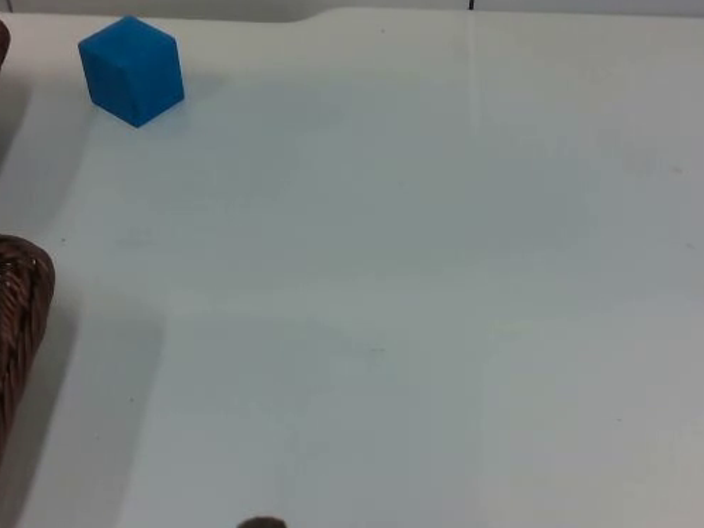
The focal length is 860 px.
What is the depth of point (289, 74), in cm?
67.1
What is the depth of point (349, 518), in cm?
42.5
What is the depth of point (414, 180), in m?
0.590
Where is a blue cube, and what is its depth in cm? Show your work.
Position in the image: (130, 70)
Edge pixels: (90, 94), (177, 47)
Size in pixels = sqrt((177 - 90)^2 + (94 - 47)^2) = 99 px
Actual size ≈ 7.4 cm
Depth = focal length * actual size / size in pixels = 860 * 7.4 / 99 = 64.3 cm
